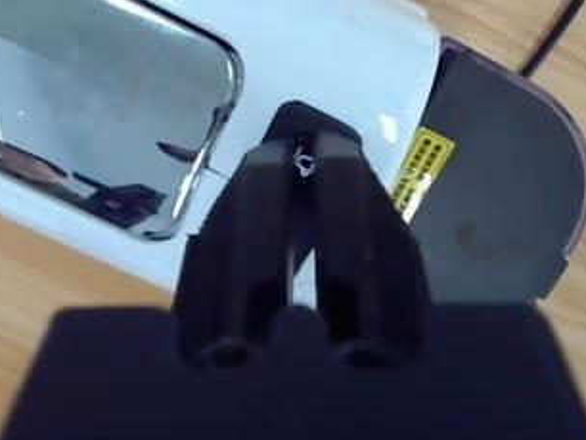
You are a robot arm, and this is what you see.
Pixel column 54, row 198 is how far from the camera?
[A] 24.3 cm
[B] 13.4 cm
B
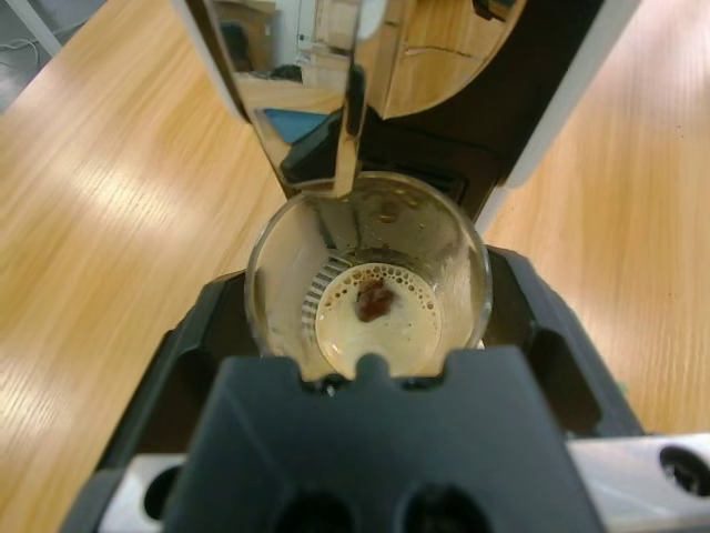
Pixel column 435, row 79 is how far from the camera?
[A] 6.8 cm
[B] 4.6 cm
A
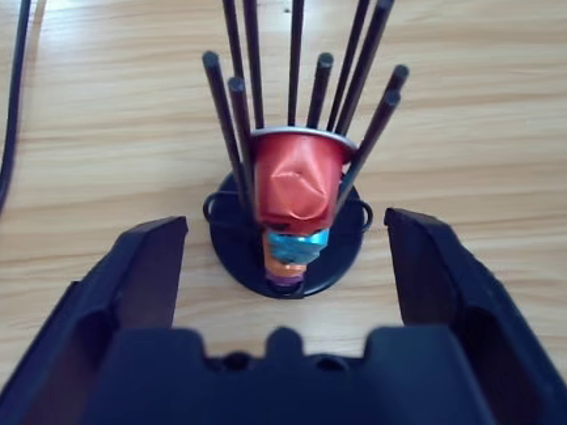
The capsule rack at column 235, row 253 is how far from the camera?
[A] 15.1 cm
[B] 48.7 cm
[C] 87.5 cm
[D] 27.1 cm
D
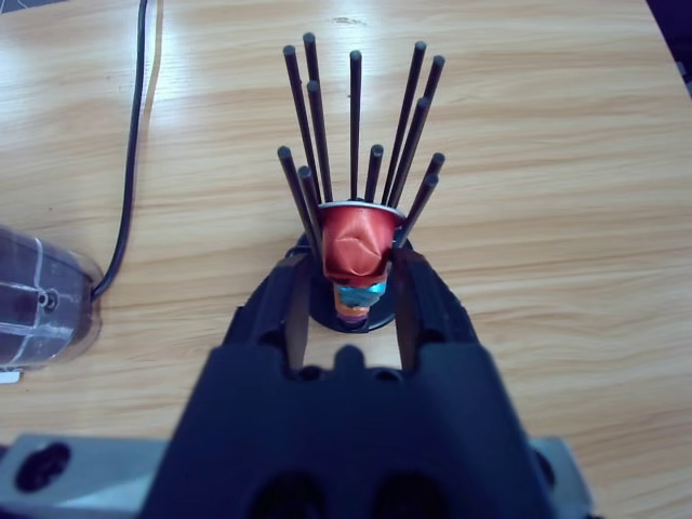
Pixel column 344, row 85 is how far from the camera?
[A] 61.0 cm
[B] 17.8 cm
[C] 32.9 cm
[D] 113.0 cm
C
